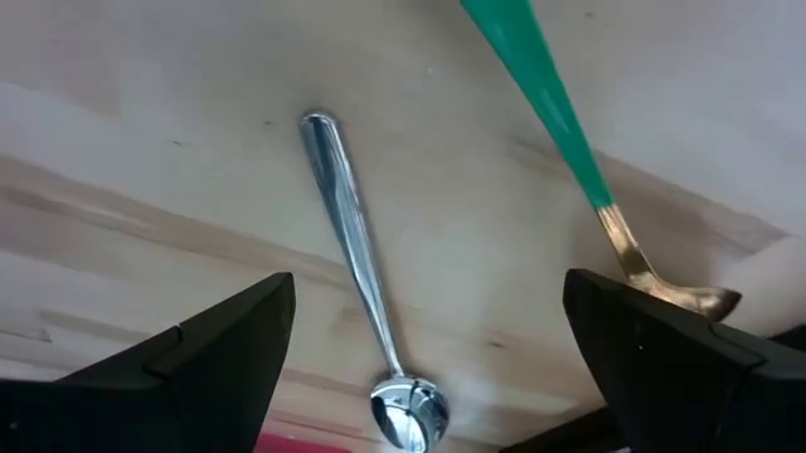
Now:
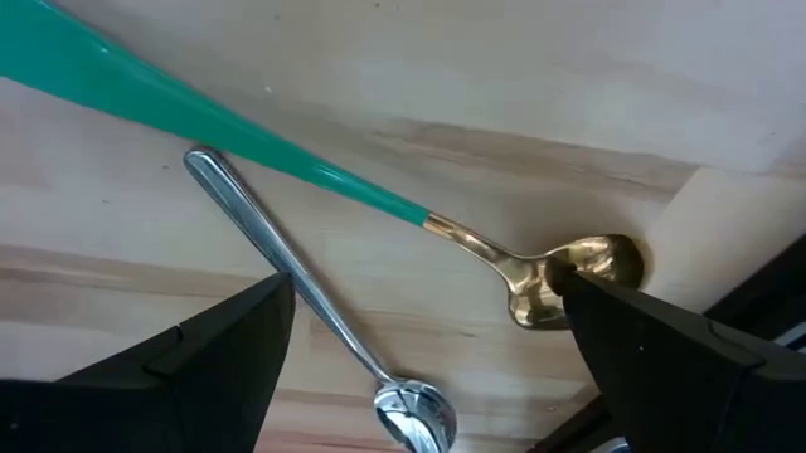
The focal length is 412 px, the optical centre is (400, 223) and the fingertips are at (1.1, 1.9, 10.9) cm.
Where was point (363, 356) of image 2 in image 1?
[386, 349]
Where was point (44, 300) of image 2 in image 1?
[54, 233]
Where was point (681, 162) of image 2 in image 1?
[777, 230]
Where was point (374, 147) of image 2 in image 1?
[508, 155]
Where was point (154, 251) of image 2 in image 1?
[209, 207]
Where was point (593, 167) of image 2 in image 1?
[701, 219]
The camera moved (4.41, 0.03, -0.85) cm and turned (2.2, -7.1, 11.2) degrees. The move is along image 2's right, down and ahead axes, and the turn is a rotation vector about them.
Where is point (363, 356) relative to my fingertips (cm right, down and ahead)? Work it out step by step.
In image 1: (386, 349)
Lens distortion: small
Corrected for the turn = (386, 349) rotated by (-2.2, 7.1, -11.2) degrees = (464, 363)
Shift in x = 464 - 363 = 101 px
Pixels from centre = 464 - 400 = 64 px
Depth = (focal length × move right - pixels from centre × move ahead) / shift = (412 × 4.41 - 64 × (-0.85)) / 101 = (1816.92 - (-54.4)) / 101 = 1871.32 / 101 = 18.5 cm
Right of the camera = (x - centre x) × depth / focal length = (363 - 400) × 18.5 / 412 = -1.7 cm
Down from the camera = (y - centre y) × depth / focal length = (356 - 223) × 18.5 / 412 = 6.0 cm
Offset = (right, down, depth) - fingertips = (-1.7, 6.0, 18.5) - (1.1, 1.9, 10.9) = (-2.8, 4.1, 7.6) cm
Is that point where the fingertips would close? no
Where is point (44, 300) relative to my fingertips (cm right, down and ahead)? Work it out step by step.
In image 1: (54, 233)
Lens distortion: small
Corrected for the turn = (54, 233) rotated by (-2.2, 7.1, -11.2) degrees = (141, 304)
Shift in x = 141 - 44 = 97 px
Pixels from centre = 141 - 400 = -259 px
Depth = (focal length × move right - pixels from centre × move ahead) / shift = (412 × 4.41 - (-259) × (-0.85)) / 97 = (1816.92 - 220.15) / 97 = 1596.77 / 97 = 16.5 cm
Right of the camera ≈ -14.5 cm
Down from the camera ≈ 3.1 cm
Offset = (right, down, depth) - fingertips = (-14.5, 3.1, 16.5) - (1.1, 1.9, 10.9) = (-15.6, 1.2, 5.6) cm
Is that point where the fingertips would close? no
